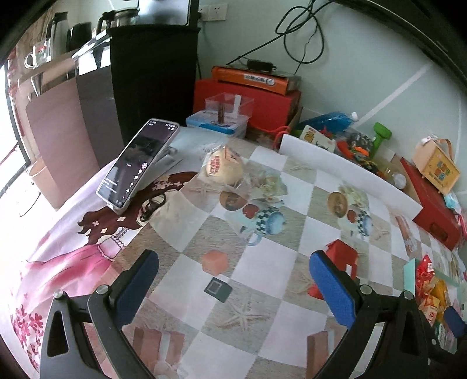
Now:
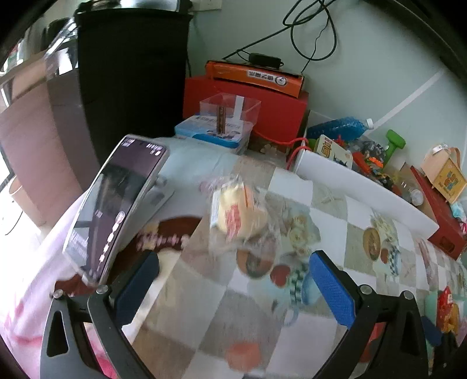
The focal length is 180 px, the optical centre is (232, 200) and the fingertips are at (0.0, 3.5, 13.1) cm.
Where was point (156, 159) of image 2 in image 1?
[171, 132]
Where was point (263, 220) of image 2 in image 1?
[238, 170]
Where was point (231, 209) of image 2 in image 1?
[214, 159]
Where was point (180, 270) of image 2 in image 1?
[179, 198]
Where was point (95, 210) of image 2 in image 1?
[126, 163]
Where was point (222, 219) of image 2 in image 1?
[208, 163]
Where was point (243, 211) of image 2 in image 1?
[222, 160]
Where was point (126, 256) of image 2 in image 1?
[143, 194]
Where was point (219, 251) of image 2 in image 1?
[208, 191]
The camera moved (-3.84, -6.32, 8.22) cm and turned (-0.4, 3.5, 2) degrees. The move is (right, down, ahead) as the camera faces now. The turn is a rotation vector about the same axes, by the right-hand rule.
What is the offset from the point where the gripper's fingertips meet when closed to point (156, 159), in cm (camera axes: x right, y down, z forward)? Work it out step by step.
Match in image 1: (171, 132)
Lens distortion: too large to triangulate
Depth by eye ≈ 16.8 cm
Right of the camera ≈ -7.8 cm
Down from the camera ≈ -4.2 cm
From the fingertips = (right, down, depth) - fingertips = (-7.8, -4.2, 16.8) - (0.0, 3.5, 13.1) = (-7.8, -7.7, 3.7) cm
Is that point where the fingertips would close? no
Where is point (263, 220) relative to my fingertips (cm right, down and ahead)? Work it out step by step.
Match in image 1: (238, 170)
Lens distortion: small
With the camera's turn undone = (238, 170) rotated by (0.4, -3.5, -2) degrees = (226, 169)
Disparity in y = 169 - 220 = -51 px
Pixels from centre = 169 - 200 = -31 px
Depth = (focal length · move down - pixels from centre · move ahead) / disparity = (180 · (-6.32) - (-31) · 8.22) / (-51) = (-1137.6 - (-254.82)) / (-51) = -882.78 / (-51) = 17.3 cm
Right of the camera = (x - centre x) · depth / focal length = (263 - 232) · 17.3 / 180 = 3.0 cm
Down from the camera = (y - centre y) · depth / focal length = (220 - 200) · 17.3 / 180 = 1.9 cm
From the fingertips = (right, down, depth) - fingertips = (3.0, 1.9, 17.3) - (0.0, 3.5, 13.1) = (3.0, -1.6, 4.2) cm
Is that point where the fingertips would close? no
